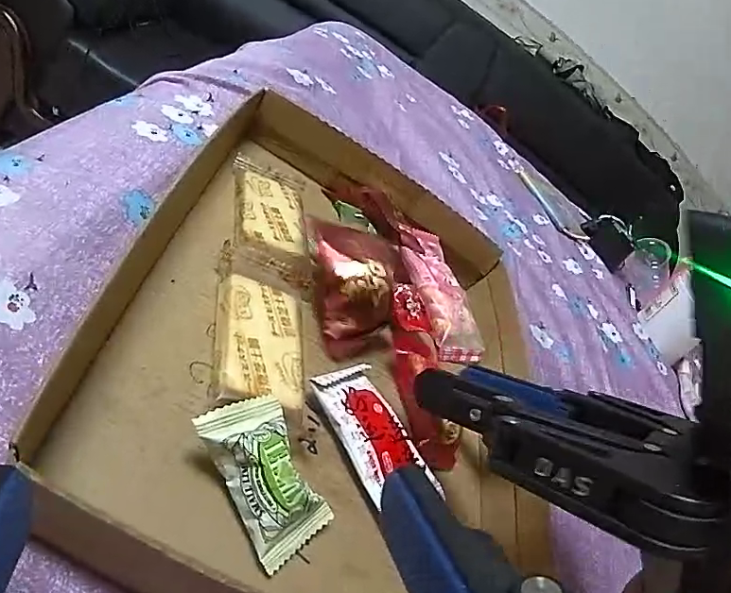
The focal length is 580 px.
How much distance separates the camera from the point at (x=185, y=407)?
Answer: 20.0 cm.
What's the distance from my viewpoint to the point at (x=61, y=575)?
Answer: 12.9 cm.
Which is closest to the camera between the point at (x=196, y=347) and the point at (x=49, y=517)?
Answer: The point at (x=49, y=517).
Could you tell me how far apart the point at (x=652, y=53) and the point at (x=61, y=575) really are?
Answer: 209.2 cm.
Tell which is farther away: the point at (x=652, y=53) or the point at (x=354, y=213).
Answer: The point at (x=652, y=53).
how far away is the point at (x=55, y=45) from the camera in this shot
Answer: 106.2 cm.
